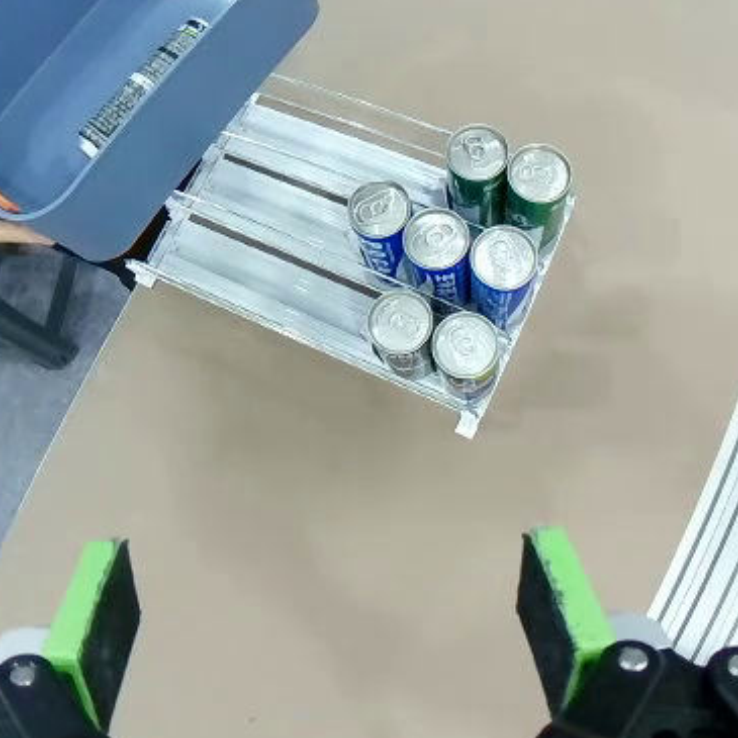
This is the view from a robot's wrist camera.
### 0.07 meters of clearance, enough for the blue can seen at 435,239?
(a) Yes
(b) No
a

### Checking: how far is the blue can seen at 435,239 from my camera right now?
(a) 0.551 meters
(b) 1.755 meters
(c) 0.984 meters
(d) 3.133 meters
a

